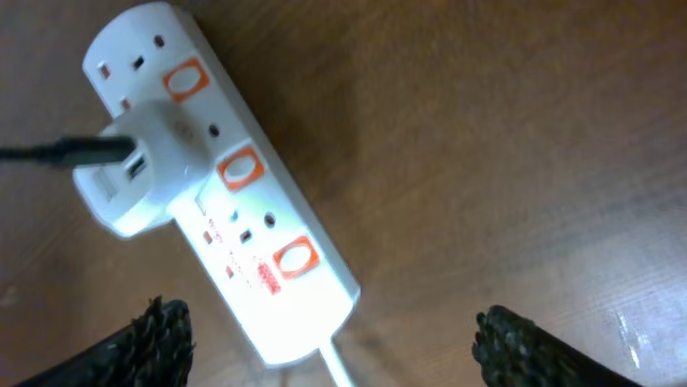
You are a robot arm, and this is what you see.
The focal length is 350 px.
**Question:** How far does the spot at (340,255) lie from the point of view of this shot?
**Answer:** About 19.9cm.

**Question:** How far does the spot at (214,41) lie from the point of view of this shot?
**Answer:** About 20.0cm.

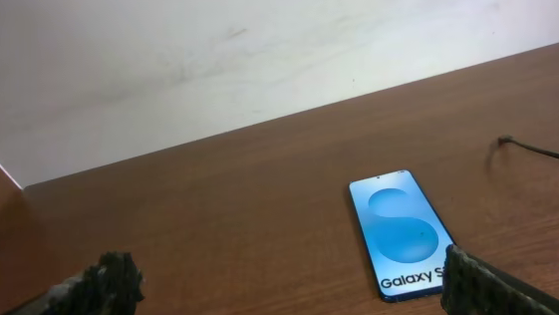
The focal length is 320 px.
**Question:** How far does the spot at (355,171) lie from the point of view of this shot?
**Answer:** About 41.5cm.

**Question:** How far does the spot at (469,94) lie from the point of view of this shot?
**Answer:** About 50.4cm.

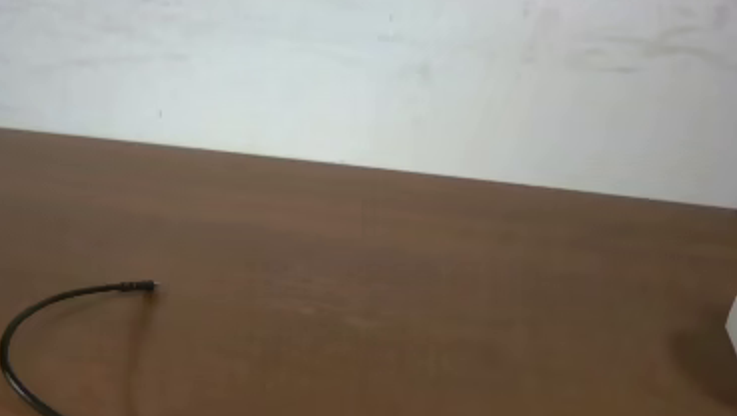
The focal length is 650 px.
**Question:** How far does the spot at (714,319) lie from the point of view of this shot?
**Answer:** About 43.9cm.

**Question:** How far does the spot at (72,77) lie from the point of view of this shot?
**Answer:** About 66.2cm.

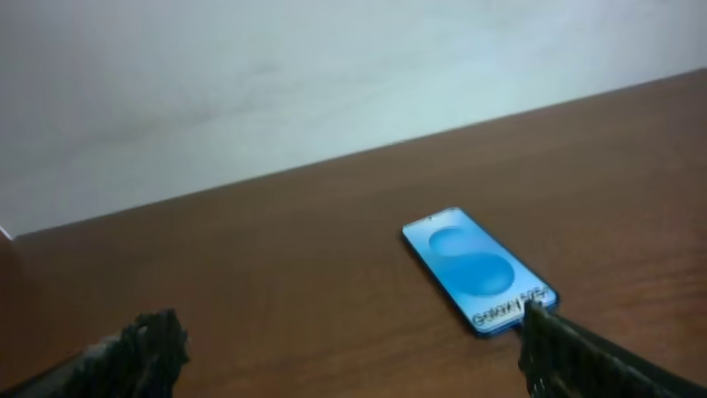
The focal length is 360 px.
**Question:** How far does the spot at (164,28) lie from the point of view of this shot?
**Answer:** About 50.5cm.

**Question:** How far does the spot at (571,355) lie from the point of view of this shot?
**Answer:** About 7.5cm.

